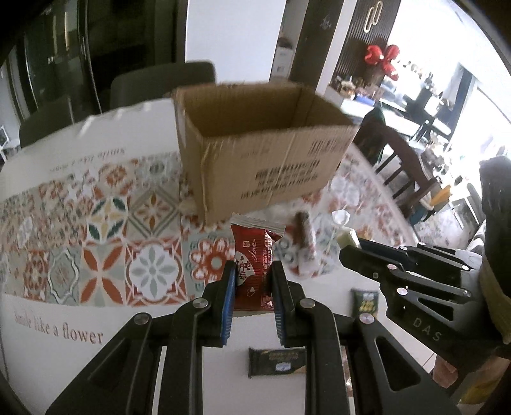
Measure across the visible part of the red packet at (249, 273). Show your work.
Physical size ≈ 5.6 cm
Edge pixels: (244, 310), (258, 219)
Apparent size = √((258 − 244)² + (310 − 219)²) = 92 px
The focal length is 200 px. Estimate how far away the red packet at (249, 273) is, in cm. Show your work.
Distance = focal length × physical size / apparent size = 200 × 5.6 / 92 = 12.2 cm
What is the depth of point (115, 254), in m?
0.233
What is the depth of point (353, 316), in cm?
22.9
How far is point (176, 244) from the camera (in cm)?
26.0
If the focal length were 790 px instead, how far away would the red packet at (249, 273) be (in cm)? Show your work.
Distance = focal length × physical size / apparent size = 790 × 5.6 / 92 = 48.1 cm
